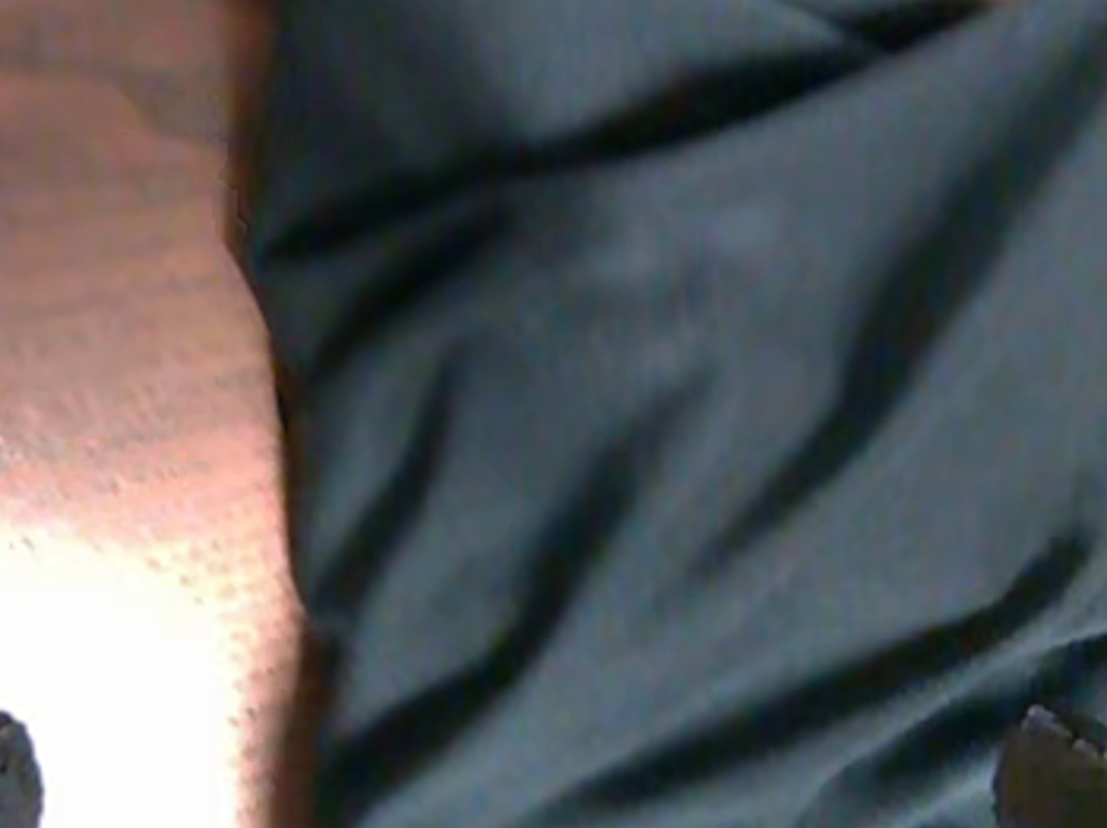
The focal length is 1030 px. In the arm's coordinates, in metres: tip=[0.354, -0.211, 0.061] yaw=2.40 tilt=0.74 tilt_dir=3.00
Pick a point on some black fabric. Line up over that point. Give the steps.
Black fabric: at (722, 225)
Going straight down, the gripper lands at: (223, 600)
Error right in the image ≈ 0.085 m
Error up in the image ≈ 0.059 m
Image right, in the arm's axes = (cos(yaw), sin(yaw)) = (cos(2.40), sin(2.40)) = (-0.737, 0.675)
Image up, in the arm's axes = (-sin(yaw), cos(yaw)) = (-0.675, -0.737)
Move = error right × image right + error up × image up = 0.085 × (-0.737, 0.675) + 0.059 × (-0.675, -0.737) = (-0.102, 0.014) m
Target = tip + move = (0.354, -0.211) + (-0.102, 0.014) = (0.252, -0.197) m
Distance to move = √((-0.102)² + 0.014²) = 0.103 m
Lined up already (within 0.02 m)? 0.103 ≥ 0.02, so no
